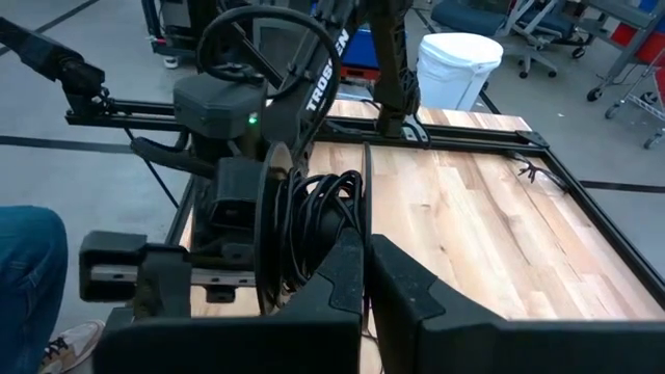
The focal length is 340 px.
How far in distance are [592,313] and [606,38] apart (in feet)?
12.04

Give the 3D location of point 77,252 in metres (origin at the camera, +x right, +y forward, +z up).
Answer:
(-0.990, 1.281, -0.248)

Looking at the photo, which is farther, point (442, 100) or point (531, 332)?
point (442, 100)

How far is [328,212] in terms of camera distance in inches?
4.96

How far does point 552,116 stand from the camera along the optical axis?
8.764 ft

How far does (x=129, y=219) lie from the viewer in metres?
1.42

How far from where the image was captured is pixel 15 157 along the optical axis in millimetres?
1593

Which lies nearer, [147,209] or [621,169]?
[147,209]

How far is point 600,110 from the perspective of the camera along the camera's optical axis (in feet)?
9.37

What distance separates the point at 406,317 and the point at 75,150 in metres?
2.10

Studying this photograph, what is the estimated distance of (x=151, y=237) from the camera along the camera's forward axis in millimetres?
1366

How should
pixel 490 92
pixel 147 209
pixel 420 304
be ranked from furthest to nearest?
pixel 490 92, pixel 147 209, pixel 420 304

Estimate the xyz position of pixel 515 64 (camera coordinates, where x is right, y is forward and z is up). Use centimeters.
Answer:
(186.4, 341.6, 126.9)

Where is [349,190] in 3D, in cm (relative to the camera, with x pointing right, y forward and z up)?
(0.6, 12.8, -0.1)

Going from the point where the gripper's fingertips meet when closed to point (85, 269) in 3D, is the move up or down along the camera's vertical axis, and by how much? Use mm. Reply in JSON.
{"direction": "down", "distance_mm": 33}

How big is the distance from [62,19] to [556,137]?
4.03 meters

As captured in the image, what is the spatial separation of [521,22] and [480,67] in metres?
1.96

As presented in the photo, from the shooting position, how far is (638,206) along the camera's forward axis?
1971mm

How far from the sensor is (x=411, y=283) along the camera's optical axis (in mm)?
71

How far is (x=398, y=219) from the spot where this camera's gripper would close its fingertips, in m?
0.47

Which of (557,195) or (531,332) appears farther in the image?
(557,195)

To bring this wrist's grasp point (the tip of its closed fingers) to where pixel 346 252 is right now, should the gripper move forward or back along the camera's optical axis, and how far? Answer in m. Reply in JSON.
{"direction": "back", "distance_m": 0.022}

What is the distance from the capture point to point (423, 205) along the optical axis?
1.983 ft

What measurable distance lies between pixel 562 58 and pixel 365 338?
443.5 cm

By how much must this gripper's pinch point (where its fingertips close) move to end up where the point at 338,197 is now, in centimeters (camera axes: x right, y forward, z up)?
(-0.9, 1.6, 1.5)

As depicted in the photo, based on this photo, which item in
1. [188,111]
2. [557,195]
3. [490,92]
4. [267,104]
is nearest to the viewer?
[188,111]

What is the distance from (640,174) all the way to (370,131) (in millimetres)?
2475
